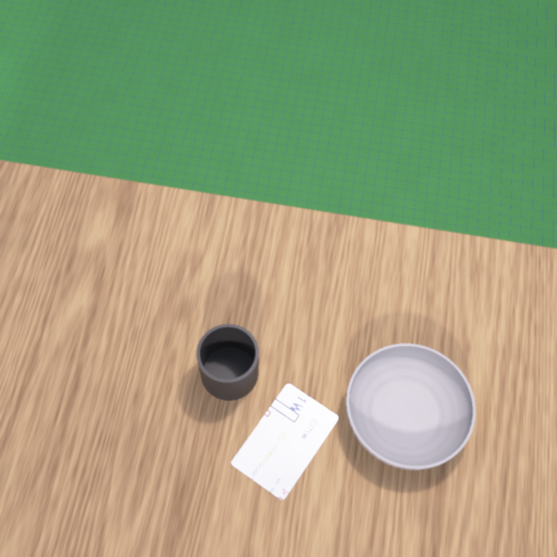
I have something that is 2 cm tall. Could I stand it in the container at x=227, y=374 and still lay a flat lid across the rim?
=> Yes.
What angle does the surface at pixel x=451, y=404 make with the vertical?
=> 60 deg.
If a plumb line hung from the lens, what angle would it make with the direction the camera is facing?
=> 26 deg.
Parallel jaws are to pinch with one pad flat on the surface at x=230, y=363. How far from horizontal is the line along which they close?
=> 90 deg.
